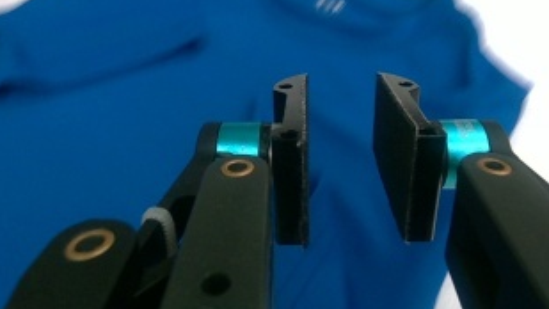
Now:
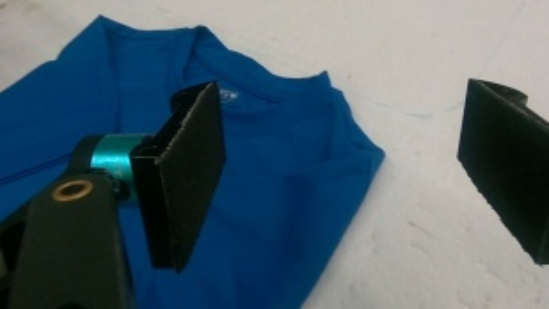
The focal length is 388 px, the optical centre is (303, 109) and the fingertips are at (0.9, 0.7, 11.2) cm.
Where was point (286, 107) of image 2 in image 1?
[404, 25]
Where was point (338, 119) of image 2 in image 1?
[472, 45]
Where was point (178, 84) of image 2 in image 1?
out of view
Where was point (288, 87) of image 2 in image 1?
[402, 6]
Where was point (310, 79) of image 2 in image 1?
out of view
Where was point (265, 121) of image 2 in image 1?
[379, 39]
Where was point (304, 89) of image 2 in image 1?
[423, 8]
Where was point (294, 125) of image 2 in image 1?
[415, 45]
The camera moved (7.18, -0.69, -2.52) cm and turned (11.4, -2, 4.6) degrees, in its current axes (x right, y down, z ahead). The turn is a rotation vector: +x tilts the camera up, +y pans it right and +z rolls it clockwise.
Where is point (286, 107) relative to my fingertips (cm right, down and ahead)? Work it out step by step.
Same point in image 1: (404, 25)
Lens distortion: small
Without the rotation = (404, 25) rotated by (-11.4, 2, -4.6) degrees = (412, 95)
Disparity in x = 412 − 286 = 126 px
Pixels from centre = 412 − 303 = 109 px
Depth = (focal length × move right − pixels from centre × move ahead) / disparity = (388 × 7.18 − 109 × (-2.52)) / 126 = (2785.84 − (-274.68)) / 126 = 3060.52 / 126 = 24.3 cm
Right of the camera = (x − centre x) × depth / focal length = (286 − 303) × 24.3 / 388 = -1.1 cm
Down from the camera = (y − centre y) × depth / focal length = (107 − 109) × 24.3 / 388 = -0.1 cm
Offset = (right, down, depth) − fingertips = (-1.1, -0.1, 24.3) − (0.9, 0.7, 11.2) = (-2.0, -0.8, 13.1) cm
Would the fingertips close on that exact spot? no
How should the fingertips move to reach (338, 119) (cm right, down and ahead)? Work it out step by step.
Same point in image 1: (472, 45)
Lens distortion: small
Without the rotation = (472, 45) rotated by (-11.4, 2, -4.6) degrees = (483, 108)
Disparity in x = 483 − 338 = 145 px
Pixels from centre = 483 − 303 = 180 px
Depth = (focal length × move right − pixels from centre × move ahead) / disparity = (388 × 7.18 − 180 × (-2.52)) / 145 = (2785.84 − (-453.6)) / 145 = 3239.44 / 145 = 22.3 cm
Right of the camera = (x − centre x) × depth / focal length = (338 − 303) × 22.3 / 388 = 2.0 cm
Down from the camera = (y − centre y) × depth / focal length = (119 − 109) × 22.3 / 388 = 0.6 cm
Offset = (right, down, depth) − fingertips = (2.0, 0.6, 22.3) − (0.9, 0.7, 11.2) = (1.1, -0.1, 11.1) cm
Would the fingertips close on that exact spot? no
